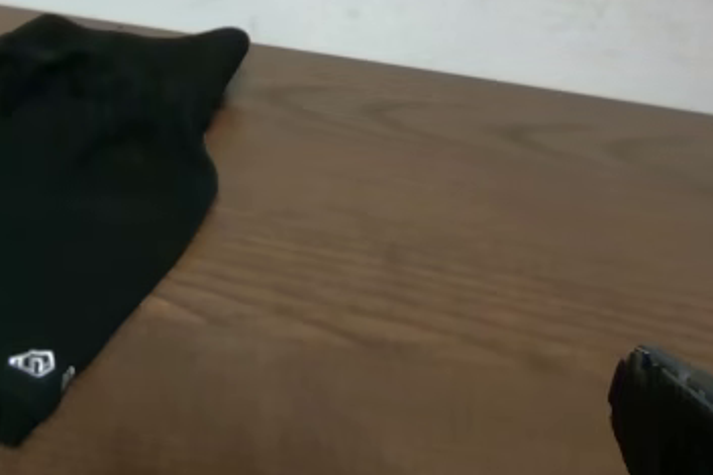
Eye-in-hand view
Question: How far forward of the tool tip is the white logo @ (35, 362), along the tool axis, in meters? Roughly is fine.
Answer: 0.14

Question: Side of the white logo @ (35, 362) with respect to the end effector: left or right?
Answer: left

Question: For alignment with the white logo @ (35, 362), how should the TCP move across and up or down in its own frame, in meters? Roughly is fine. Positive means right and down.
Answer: [-0.11, 0.13]

